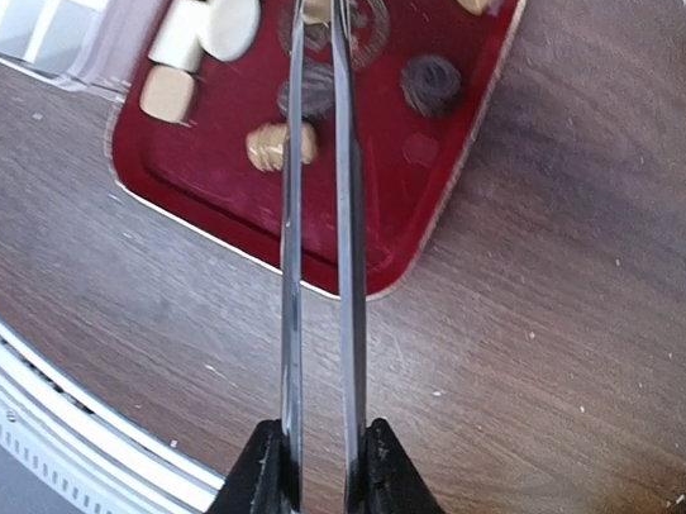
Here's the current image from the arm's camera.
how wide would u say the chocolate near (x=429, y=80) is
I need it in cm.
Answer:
Probably around 2.7 cm.
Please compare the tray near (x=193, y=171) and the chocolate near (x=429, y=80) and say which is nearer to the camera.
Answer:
The chocolate is the nearer one.
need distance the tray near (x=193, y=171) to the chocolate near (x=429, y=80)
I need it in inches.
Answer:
Roughly 5.0 in.
